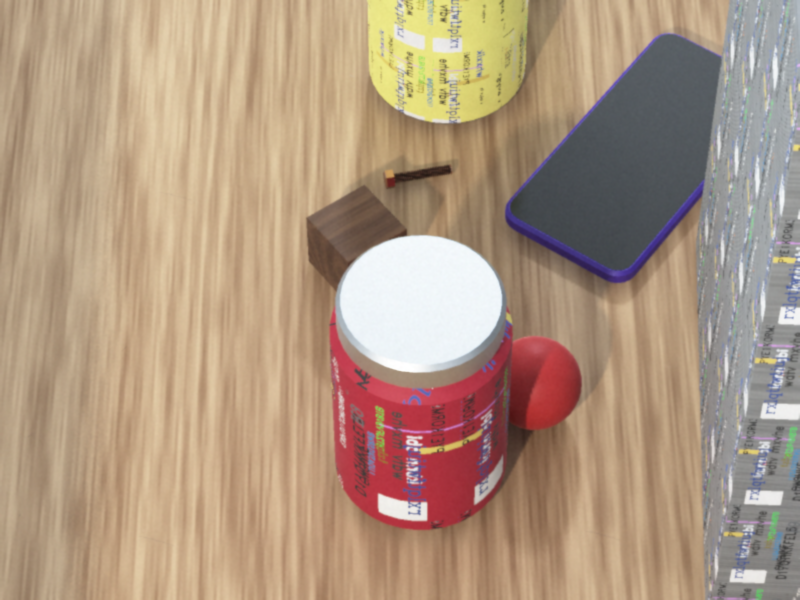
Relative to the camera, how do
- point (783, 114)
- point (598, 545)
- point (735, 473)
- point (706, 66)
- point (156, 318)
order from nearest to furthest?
point (783, 114) < point (735, 473) < point (598, 545) < point (156, 318) < point (706, 66)

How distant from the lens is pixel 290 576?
1054mm

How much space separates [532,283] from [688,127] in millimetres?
113

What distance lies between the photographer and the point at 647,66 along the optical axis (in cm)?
121.2

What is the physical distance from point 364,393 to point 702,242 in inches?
8.00

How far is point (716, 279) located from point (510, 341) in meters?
0.098

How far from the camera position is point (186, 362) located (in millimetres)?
1120

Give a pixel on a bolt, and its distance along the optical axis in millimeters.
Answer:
(414, 175), 1177 millimeters

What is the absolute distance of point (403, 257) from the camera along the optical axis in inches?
39.61

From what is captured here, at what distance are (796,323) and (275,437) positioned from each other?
0.986ft

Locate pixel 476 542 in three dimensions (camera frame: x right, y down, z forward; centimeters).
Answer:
(3.2, 10.1, 106.3)

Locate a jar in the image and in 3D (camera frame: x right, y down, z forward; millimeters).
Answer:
(420, 381), at (8, 31, 980)

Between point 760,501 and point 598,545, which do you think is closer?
point 760,501

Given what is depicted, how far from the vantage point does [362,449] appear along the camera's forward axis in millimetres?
1028

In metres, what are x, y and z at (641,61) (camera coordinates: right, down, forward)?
(0.114, -0.113, 1.214)

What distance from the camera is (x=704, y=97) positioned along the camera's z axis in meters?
1.200

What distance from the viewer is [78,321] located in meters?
1.134

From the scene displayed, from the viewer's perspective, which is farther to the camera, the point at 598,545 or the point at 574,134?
the point at 574,134

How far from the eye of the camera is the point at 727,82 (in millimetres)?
1029
